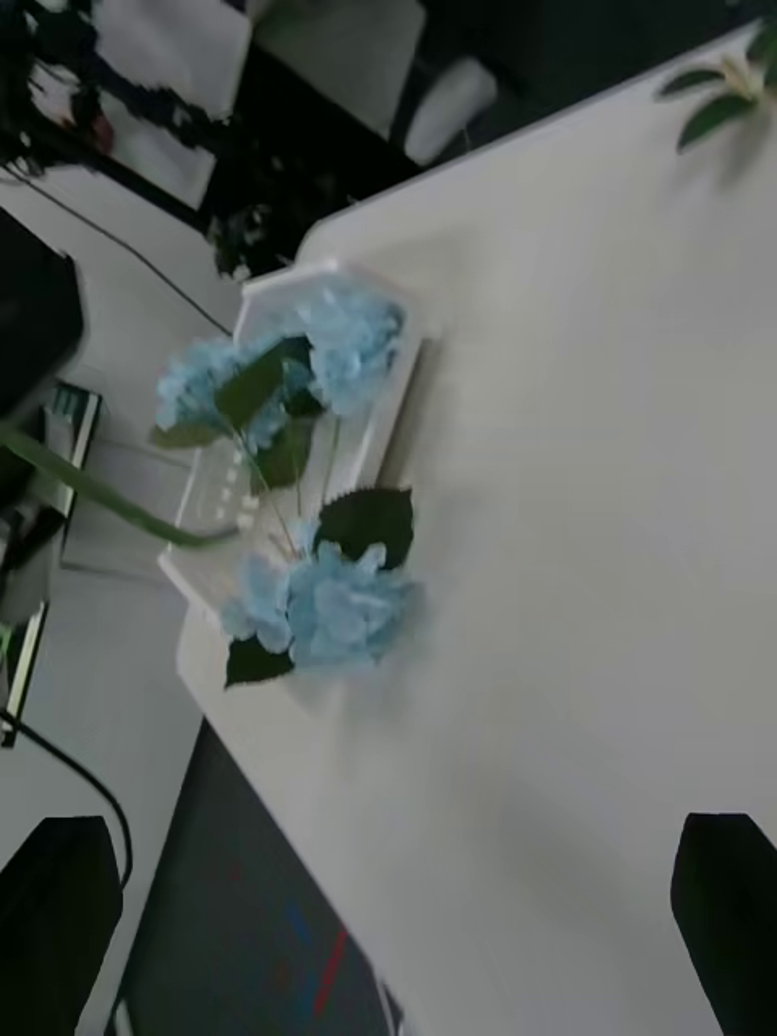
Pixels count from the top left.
Can you estimate how wide the blue flower at 331,606 actually is in centimeters? Digits only.

10.2

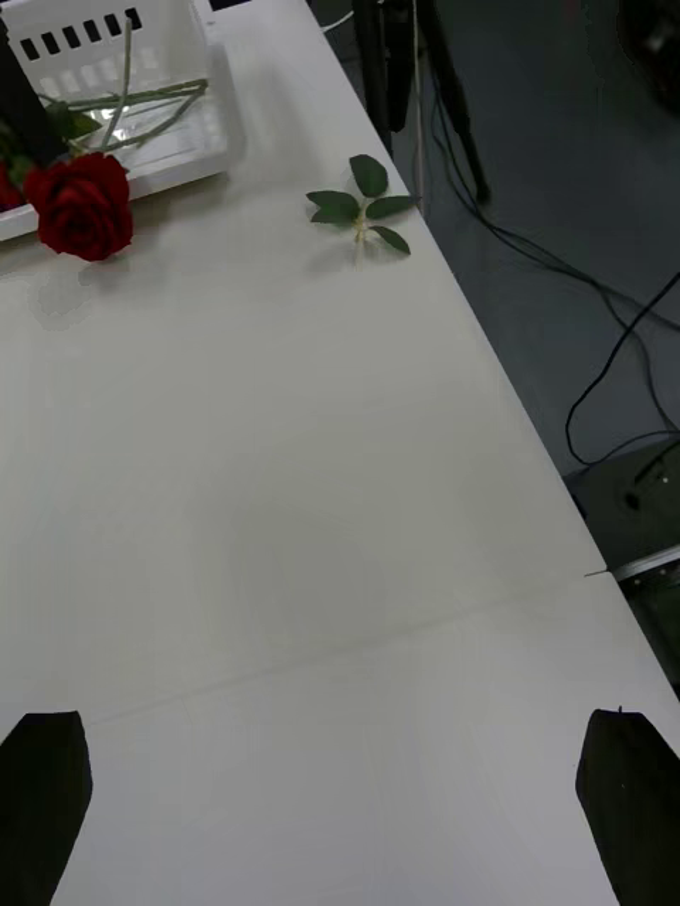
Can you estimate how wide the red rose at 88,205 actually is in centimeters? Digits only.

8.2

